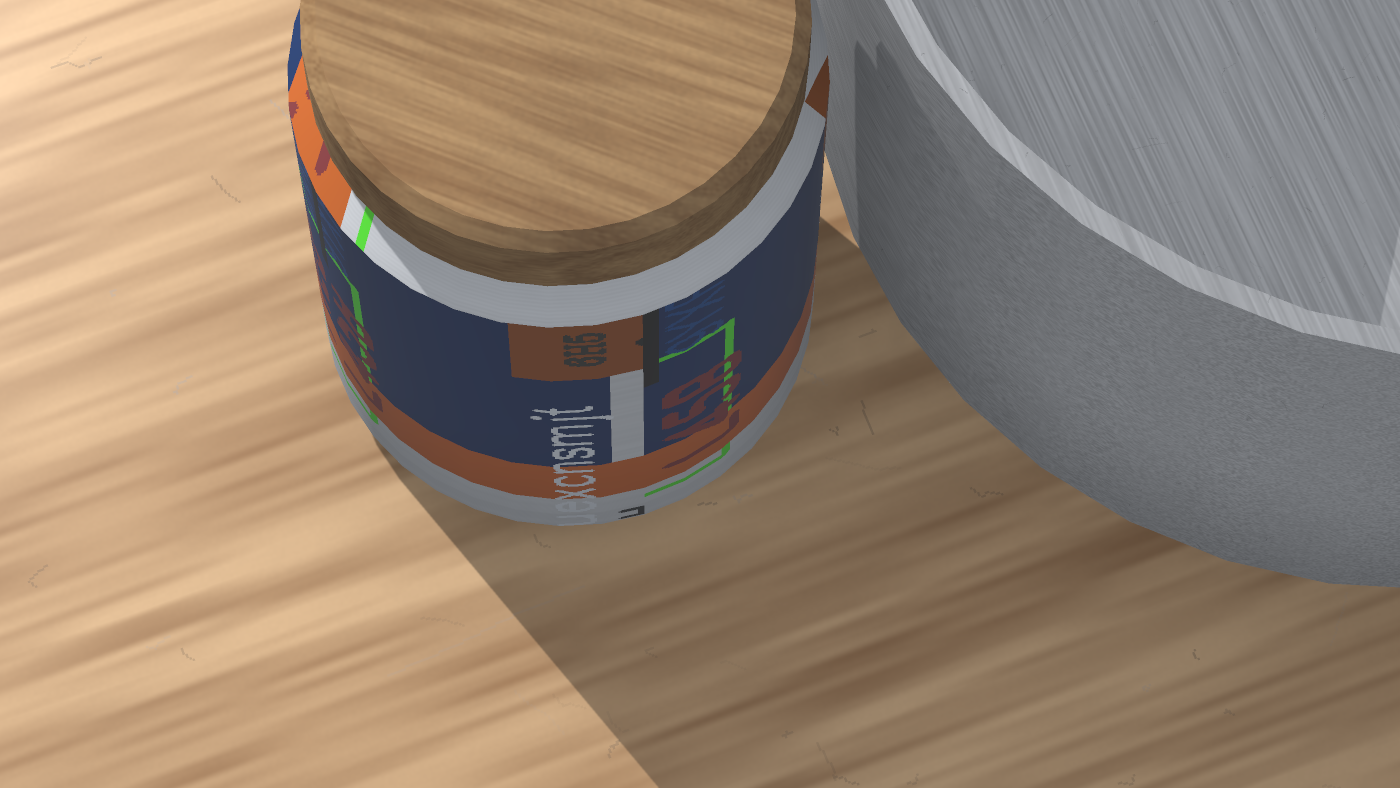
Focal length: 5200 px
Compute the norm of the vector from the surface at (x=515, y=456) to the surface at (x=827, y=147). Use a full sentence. The distance of the surface at (x=515, y=456) from the surface at (x=827, y=147) is about 8 cm.
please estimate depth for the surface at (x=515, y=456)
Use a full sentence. From where the picture was taken, the surface at (x=515, y=456) is about 68 cm away.
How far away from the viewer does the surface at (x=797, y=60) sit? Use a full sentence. Relative to the camera, the surface at (x=797, y=60) sits at a depth of 63 cm.
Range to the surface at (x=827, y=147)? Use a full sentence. The estimated depth of the surface at (x=827, y=147) from the camera is 73 cm.
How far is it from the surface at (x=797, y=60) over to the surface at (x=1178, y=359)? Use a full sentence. The vector from the surface at (x=797, y=60) to the surface at (x=1178, y=359) has a length of 6 cm.
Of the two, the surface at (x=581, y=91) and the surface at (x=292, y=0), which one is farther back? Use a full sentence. Of the surface at (x=581, y=91) and the surface at (x=292, y=0), the more remote from the camera is the surface at (x=292, y=0).
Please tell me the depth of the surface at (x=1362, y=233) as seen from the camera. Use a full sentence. From the lens, the surface at (x=1362, y=233) is about 73 cm away.
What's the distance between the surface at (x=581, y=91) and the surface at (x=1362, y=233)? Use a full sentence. The surface at (x=1362, y=233) lies at a distance from the surface at (x=581, y=91) of about 15 cm.
